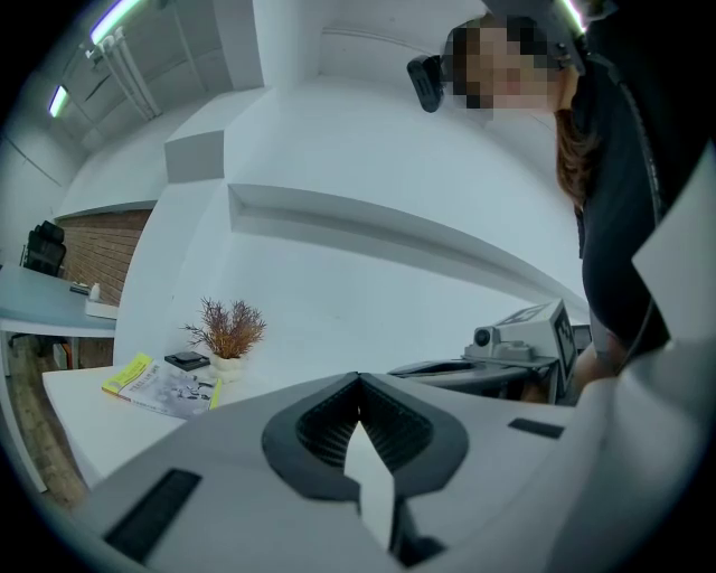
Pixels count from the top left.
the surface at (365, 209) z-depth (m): 0.682
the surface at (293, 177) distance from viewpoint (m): 0.613
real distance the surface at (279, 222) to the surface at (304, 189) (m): 0.224
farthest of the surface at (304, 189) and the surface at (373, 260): surface at (373, 260)
